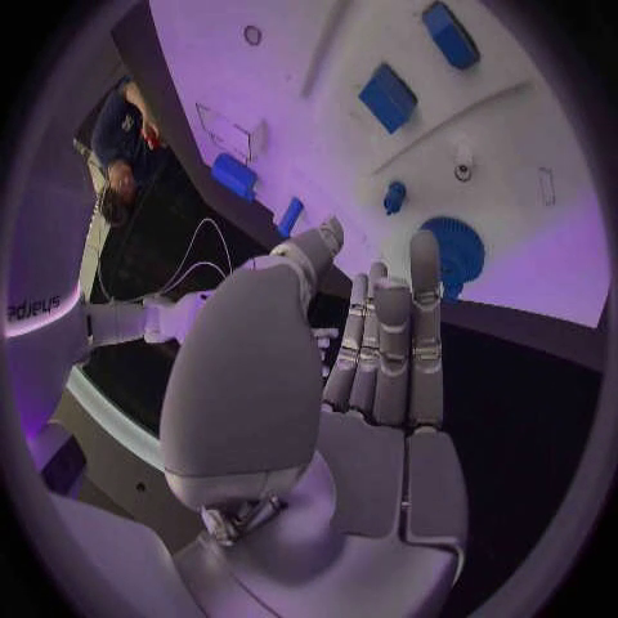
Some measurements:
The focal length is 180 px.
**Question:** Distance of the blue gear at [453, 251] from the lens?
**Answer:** Roughly 10.3 cm.

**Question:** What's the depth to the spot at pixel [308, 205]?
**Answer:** 20.3 cm or so.

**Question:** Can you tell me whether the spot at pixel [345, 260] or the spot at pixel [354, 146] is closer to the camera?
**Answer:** The spot at pixel [354, 146], it seems.

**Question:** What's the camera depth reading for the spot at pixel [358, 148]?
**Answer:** The depth is 9.8 cm.

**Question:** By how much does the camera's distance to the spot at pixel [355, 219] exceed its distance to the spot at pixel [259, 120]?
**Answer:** 6.6 cm more distance.

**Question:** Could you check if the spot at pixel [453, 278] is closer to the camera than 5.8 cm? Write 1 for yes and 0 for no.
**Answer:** 0

